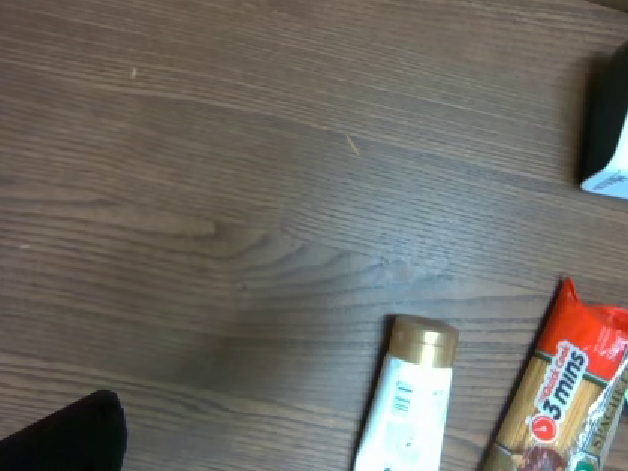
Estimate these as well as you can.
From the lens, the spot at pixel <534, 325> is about 375 mm away.
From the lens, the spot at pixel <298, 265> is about 378 mm away.
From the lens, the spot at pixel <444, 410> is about 340 mm away.
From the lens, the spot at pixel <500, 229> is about 381 mm away.
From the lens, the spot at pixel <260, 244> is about 379 mm away.
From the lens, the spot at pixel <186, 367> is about 372 mm away.
